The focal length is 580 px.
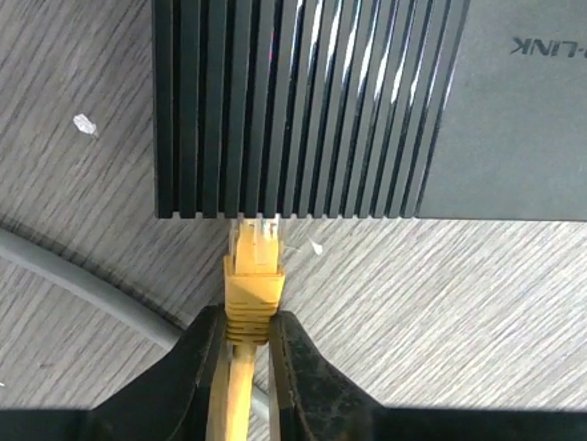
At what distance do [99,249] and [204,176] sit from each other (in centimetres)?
4.3

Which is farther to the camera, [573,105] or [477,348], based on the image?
[477,348]

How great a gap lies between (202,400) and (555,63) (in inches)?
3.35

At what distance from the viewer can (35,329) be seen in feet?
0.473

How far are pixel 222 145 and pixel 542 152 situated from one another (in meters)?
0.063

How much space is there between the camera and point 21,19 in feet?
0.357

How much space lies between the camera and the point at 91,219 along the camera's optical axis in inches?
5.18

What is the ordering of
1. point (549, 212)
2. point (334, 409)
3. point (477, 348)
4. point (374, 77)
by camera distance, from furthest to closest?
1. point (477, 348)
2. point (549, 212)
3. point (374, 77)
4. point (334, 409)

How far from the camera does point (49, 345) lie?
147 millimetres

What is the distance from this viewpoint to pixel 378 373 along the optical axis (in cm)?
17.0

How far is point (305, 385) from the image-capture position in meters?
0.089

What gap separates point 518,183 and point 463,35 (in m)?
0.034

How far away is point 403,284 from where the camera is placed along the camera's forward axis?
0.509ft

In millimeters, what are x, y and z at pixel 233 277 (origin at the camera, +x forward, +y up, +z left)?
(129, -13, 14)

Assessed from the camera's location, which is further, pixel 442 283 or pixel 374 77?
pixel 442 283

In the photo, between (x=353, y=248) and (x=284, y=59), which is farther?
(x=353, y=248)

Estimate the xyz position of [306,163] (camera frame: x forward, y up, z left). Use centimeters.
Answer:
(11.1, 1.1, -0.2)

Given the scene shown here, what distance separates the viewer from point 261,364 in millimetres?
157

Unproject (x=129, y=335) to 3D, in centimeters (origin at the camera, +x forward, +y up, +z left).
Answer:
(15.0, -3.1, 4.4)

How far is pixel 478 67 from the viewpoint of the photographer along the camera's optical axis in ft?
0.347

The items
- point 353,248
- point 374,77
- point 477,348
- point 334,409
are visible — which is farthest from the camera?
point 477,348

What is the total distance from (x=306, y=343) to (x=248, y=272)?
0.024 metres

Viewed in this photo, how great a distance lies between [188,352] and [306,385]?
27 millimetres
